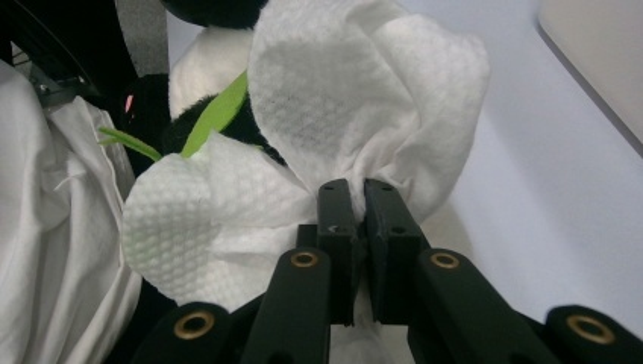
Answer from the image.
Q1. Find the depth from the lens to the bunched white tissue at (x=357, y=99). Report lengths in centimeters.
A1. 11 centimeters.

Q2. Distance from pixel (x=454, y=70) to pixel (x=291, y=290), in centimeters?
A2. 8 centimeters.

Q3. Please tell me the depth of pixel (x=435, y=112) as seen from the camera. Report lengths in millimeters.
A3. 96 millimeters.

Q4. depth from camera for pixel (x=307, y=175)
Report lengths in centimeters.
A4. 12 centimeters.

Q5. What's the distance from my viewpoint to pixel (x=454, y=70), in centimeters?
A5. 9 centimeters.

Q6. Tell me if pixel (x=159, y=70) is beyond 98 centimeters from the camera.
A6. Yes.

